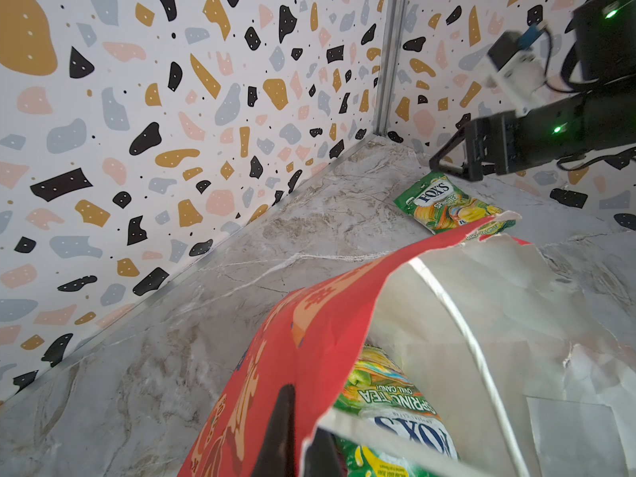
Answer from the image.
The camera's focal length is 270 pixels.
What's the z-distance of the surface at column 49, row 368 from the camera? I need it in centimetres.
Its depth is about 36.5 centimetres.
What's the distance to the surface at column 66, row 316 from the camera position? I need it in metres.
The camera is 0.356 metres from the surface at column 66, row 316.
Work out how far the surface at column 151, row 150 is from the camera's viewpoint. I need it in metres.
Somewhere near 0.357 metres.
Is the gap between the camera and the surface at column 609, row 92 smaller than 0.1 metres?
No.
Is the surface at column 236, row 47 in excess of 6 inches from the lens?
Yes.
